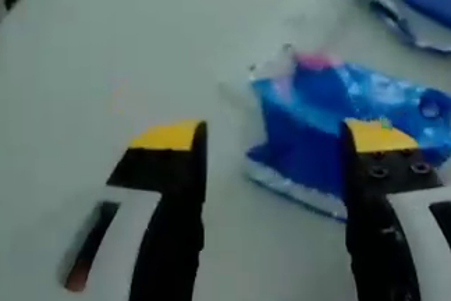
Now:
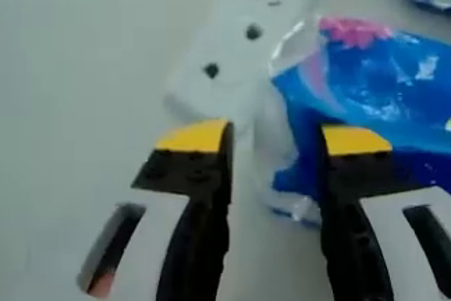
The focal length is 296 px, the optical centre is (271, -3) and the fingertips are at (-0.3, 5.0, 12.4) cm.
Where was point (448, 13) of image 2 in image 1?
[429, 51]
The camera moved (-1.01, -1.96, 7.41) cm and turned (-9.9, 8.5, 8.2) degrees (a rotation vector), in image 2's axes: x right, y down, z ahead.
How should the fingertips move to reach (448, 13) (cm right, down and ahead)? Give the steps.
Same point in image 1: (429, 51)
Lens distortion: large, but it mostly cancels out here
Corrected for the turn = (429, 51) rotated by (9.9, -8.5, -8.2) degrees = (377, -21)
Disparity in x = 377 - 448 = -71 px
Pixels from centre = 377 - 271 = 106 px
Depth = (focal length * move right - pixels from centre * move ahead) / disparity = (296 * (-1.01) - 106 * 7.41) / (-71) = (-298.96 - 785.46) / (-71) = -1084.42 / (-71) = 15.3 cm
Right of the camera ≈ 10.6 cm
Down from the camera ≈ 0.9 cm
Offset = (right, down, depth) - fingertips = (10.6, 0.9, 15.3) - (-0.3, 5.0, 12.4) = (10.9, -4.1, 2.9) cm
Between the fingers? no
